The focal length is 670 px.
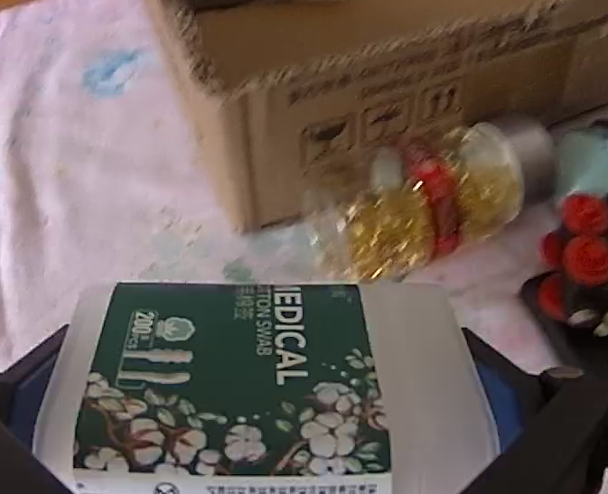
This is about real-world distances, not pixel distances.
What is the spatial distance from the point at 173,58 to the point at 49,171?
0.077 meters

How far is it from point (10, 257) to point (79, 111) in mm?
88

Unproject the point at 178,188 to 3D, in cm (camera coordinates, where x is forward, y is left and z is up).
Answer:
(28.4, 5.4, 2.5)

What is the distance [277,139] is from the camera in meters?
0.228

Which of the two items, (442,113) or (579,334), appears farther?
(442,113)

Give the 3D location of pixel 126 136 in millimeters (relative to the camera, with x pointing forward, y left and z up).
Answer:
(302, 82, 50)

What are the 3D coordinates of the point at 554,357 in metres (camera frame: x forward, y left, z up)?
(0.236, -0.092, -0.042)

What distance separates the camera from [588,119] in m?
0.305

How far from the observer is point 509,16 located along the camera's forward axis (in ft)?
0.751

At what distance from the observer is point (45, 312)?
0.810ft

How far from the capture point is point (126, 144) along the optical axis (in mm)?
299

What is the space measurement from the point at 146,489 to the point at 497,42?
0.664 ft

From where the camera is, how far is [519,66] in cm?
25.2

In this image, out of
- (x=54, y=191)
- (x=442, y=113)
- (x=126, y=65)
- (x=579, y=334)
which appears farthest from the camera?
(x=126, y=65)

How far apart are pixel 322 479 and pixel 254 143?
0.147 meters

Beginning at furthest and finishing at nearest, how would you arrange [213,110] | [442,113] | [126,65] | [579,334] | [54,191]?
1. [126,65]
2. [54,191]
3. [442,113]
4. [579,334]
5. [213,110]

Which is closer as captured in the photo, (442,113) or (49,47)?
(442,113)

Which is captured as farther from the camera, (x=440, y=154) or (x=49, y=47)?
(x=49, y=47)

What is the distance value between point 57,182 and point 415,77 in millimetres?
161

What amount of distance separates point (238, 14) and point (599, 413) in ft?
0.935

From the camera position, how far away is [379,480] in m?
0.101

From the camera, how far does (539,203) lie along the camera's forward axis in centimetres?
25.2

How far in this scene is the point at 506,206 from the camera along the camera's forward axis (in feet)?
0.803
